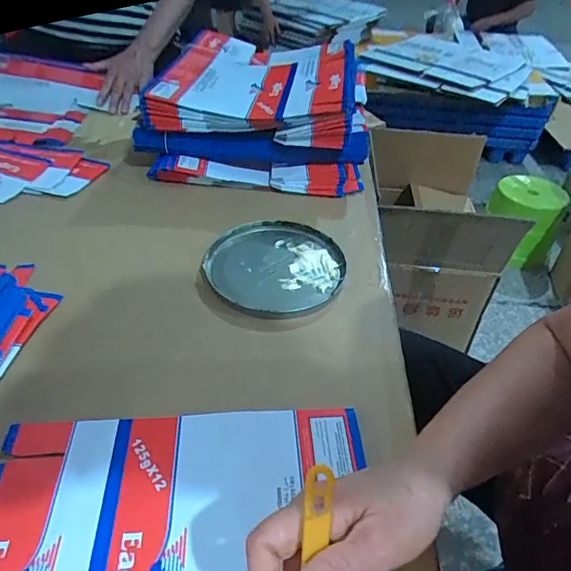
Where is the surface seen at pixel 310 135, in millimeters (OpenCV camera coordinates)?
(35, -212, 656)

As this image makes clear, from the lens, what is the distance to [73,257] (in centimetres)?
72.4

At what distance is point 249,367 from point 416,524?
24.7 centimetres

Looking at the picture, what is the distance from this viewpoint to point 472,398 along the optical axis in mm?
342

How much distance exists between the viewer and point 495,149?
238.5cm

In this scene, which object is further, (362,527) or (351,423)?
(351,423)

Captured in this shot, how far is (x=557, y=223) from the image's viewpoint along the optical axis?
5.768ft

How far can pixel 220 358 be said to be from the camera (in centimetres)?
46.6

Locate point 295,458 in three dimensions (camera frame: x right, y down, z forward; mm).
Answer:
(8, 140, 376)

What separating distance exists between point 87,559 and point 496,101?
2119 millimetres

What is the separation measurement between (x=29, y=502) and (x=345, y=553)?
0.254 m

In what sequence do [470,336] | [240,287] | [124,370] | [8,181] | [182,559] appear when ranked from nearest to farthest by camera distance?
[182,559] → [124,370] → [240,287] → [8,181] → [470,336]

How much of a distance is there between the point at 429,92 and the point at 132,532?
93.71 inches

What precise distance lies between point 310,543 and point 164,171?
0.563 m

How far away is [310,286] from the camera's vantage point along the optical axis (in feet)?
1.791

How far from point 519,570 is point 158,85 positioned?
2.304ft

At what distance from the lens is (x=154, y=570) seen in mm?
319

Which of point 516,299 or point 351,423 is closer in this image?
point 351,423

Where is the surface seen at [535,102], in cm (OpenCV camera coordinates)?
(126.7, -92.9, 235.6)

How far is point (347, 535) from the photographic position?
23.7 cm

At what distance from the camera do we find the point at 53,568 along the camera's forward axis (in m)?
0.315

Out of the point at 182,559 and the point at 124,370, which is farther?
the point at 124,370

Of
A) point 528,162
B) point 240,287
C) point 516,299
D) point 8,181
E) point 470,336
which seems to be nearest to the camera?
point 240,287
